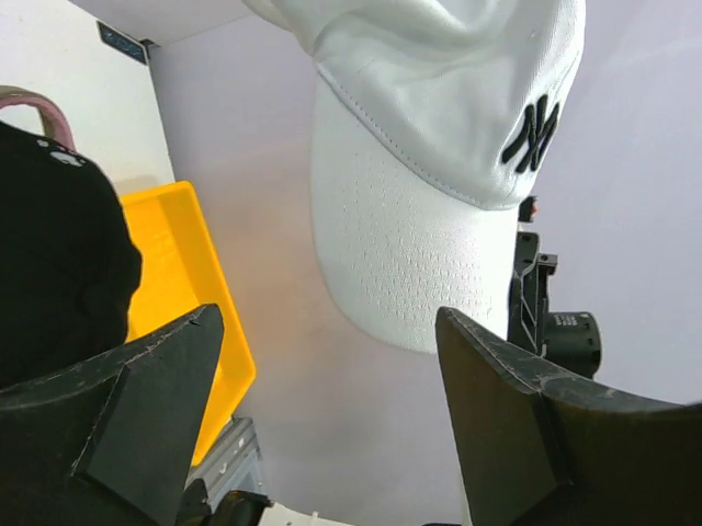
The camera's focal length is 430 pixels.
how much deeper in the frame is the spot at pixel (320, 396) than the spot at pixel (358, 104) -> 24.9 in, approximately.
how much deeper in the frame is the spot at pixel (441, 198) than the spot at pixel (135, 444) -> 4.4 in, approximately.
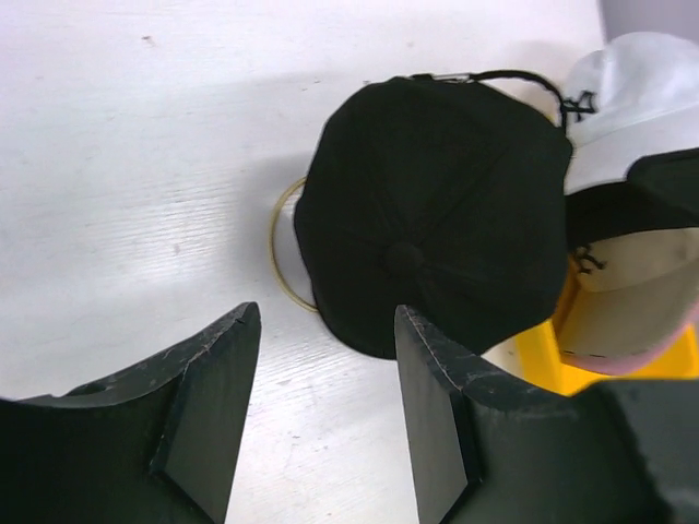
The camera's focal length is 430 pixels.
how much deeper in the frame is the spot at pixel (698, 231) than the spot at pixel (402, 250) -> 7.6 in, approximately.
how much deeper in the frame is the spot at pixel (150, 265) than the spot at pixel (483, 170) -> 6.6 in, approximately.
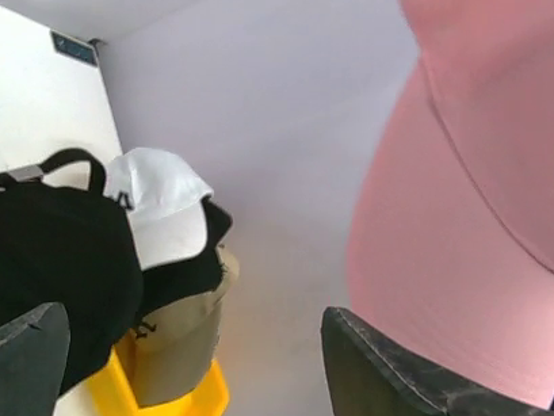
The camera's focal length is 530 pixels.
how much deeper in the frame is the spot at pixel (80, 65) than the spot at pixel (366, 342) -> 28.7 in, approximately.
